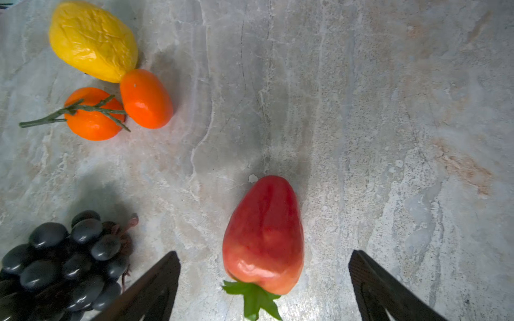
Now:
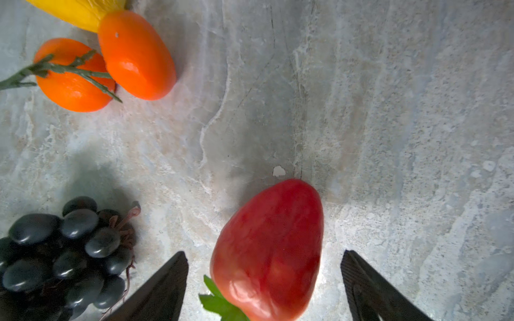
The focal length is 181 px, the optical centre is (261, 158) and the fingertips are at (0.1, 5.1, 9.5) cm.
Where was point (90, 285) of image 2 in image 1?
[93, 284]
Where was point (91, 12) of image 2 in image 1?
[114, 70]
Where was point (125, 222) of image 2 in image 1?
[123, 232]
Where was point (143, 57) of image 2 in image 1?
[152, 99]
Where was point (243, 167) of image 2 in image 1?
[225, 177]
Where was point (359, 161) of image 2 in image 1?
[311, 166]
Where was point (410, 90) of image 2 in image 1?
[340, 114]
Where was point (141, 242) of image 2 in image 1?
[137, 250]
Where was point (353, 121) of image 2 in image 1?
[304, 137]
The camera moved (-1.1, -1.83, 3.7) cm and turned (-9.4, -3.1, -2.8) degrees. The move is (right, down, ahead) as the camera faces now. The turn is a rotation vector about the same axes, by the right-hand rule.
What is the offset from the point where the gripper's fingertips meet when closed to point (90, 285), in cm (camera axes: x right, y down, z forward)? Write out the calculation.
Same point in image 1: (93, 284)
Lens distortion: small
With the camera's turn undone = (93, 284) rotated by (9.4, 3.1, 2.8) degrees = (119, 233)
Disparity in y = 233 - 285 = -52 px
Pixels from centre = 233 - 158 = 75 px
Depth = (focal length * move down - pixels from centre * move ahead) / disparity = (181 * (-1.83) - 75 * 3.7) / (-52) = (-331.23 - 277.5) / (-52) = -608.73 / (-52) = 11.7 cm
Right of the camera: about -11.2 cm
Down from the camera: about 7.7 cm
Offset = (right, down, depth) - fingertips = (-11.2, 7.7, 11.7) - (0.1, 5.1, 9.5) = (-11.3, 2.6, 2.2) cm
Would closing now pinch that exact spot? no
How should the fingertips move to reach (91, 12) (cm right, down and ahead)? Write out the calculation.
Same point in image 1: (114, 70)
Lens distortion: small
With the camera's turn undone = (114, 70) rotated by (9.4, 3.1, 2.8) degrees = (121, 27)
Disparity in x = 121 - 91 = 30 px
Pixels from centre = 121 - 261 = -140 px
Depth = (focal length * move right - pixels from centre * move ahead) / disparity = (181 * (-1.1) - (-140) * 3.7) / 30 = (-199.1 - (-518)) / 30 = 318.9 / 30 = 10.6 cm
Right of the camera: about -10.1 cm
Down from the camera: about -8.1 cm
Offset = (right, down, depth) - fingertips = (-10.1, -8.1, 10.6) - (0.1, 5.1, 9.5) = (-10.2, -13.2, 1.1) cm
Would closing now pinch that exact spot? no
